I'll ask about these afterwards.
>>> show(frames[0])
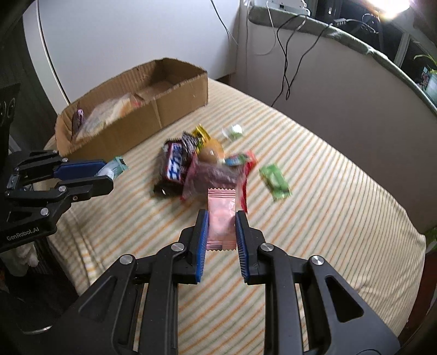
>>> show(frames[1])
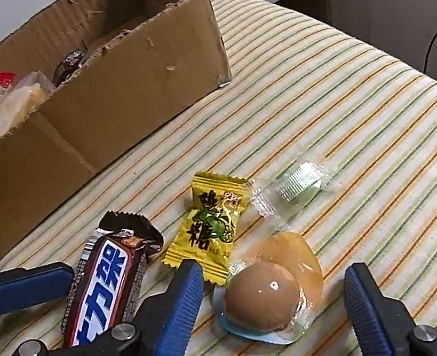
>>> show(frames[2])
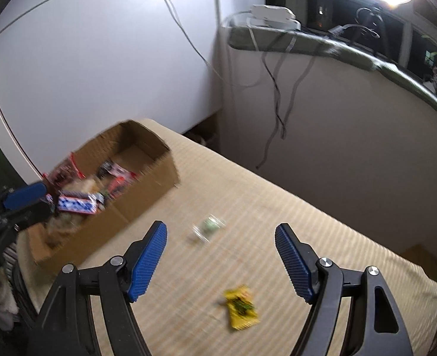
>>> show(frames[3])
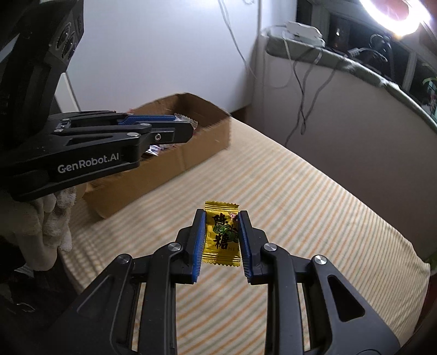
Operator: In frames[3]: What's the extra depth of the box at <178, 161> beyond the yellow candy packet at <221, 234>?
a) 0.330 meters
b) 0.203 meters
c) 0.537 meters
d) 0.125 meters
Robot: d
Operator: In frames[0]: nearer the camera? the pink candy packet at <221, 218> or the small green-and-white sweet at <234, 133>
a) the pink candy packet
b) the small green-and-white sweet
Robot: a
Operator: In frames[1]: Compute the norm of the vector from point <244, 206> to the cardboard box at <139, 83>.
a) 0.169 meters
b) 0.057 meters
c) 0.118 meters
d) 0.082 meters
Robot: d
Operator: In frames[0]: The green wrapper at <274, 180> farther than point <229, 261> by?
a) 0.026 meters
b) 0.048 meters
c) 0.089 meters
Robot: b
